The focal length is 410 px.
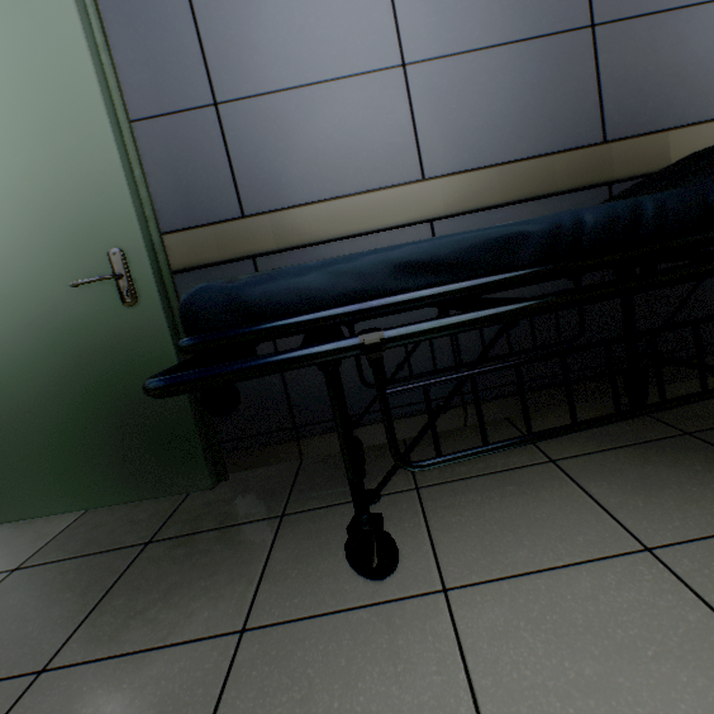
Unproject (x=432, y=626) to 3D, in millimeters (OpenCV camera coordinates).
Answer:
(168, 590, 896)

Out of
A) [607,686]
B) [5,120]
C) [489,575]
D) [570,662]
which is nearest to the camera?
[607,686]

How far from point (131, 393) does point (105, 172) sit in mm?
867

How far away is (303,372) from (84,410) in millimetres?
928

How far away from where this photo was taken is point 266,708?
2.65 feet

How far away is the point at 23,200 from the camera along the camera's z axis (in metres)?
1.62

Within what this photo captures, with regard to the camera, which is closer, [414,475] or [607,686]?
[607,686]

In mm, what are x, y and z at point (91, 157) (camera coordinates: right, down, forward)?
(-1000, -758, 1565)

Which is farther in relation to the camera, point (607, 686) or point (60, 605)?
point (60, 605)

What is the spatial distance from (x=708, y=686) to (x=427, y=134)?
1.88 meters

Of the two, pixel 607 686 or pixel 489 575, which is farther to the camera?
pixel 489 575

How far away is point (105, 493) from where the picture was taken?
184 centimetres

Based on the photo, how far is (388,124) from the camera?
1.73 meters

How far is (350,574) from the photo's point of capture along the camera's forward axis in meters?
1.12

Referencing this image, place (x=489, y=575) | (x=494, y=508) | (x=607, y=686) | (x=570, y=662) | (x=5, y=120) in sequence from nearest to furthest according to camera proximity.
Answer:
(x=607, y=686)
(x=570, y=662)
(x=489, y=575)
(x=494, y=508)
(x=5, y=120)

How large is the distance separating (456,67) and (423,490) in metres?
1.73

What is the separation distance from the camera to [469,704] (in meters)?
0.72

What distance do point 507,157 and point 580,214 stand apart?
1013 mm

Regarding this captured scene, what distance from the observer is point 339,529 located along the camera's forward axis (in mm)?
1333

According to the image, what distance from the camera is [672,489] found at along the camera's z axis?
1151 mm

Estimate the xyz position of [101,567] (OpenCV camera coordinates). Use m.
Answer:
(-0.86, 0.72, 1.43)

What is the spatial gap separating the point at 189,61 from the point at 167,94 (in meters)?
0.16

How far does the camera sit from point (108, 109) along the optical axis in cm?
153
